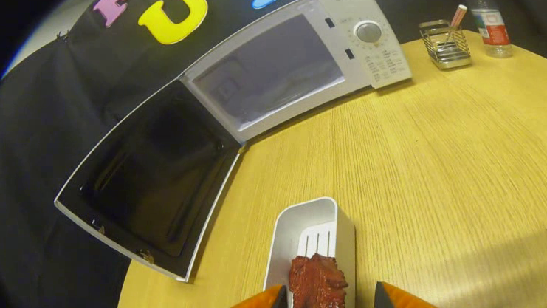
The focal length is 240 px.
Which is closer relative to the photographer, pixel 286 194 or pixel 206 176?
pixel 286 194

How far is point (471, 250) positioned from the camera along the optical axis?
0.429 feet

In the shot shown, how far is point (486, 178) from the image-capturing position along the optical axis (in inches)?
6.63

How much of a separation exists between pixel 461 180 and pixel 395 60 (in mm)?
261

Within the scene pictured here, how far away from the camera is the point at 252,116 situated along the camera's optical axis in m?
0.515

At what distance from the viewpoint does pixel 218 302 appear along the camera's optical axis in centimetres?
26.0

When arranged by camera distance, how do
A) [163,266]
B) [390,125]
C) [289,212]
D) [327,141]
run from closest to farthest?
[289,212] < [163,266] < [390,125] < [327,141]

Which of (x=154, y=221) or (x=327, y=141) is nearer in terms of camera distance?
(x=154, y=221)

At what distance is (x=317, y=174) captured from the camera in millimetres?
335

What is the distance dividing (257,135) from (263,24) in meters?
0.283

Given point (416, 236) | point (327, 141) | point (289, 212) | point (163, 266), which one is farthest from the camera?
point (327, 141)

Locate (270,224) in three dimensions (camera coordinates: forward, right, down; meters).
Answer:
(0.315, -0.006, 0.107)

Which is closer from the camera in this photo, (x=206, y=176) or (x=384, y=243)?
(x=384, y=243)

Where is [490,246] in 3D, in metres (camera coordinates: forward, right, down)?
(0.121, 0.171, 0.079)

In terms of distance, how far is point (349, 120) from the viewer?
39.0cm

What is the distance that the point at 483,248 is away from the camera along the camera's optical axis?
124 millimetres

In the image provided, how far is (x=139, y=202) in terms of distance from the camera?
0.295 m

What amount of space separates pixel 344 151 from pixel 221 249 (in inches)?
9.77

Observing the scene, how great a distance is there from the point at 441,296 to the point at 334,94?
40.2cm

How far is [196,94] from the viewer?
0.470 metres

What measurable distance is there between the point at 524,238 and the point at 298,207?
0.220 m

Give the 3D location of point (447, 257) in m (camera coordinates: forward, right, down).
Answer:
(0.141, 0.139, 0.094)

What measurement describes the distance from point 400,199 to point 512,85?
299 mm
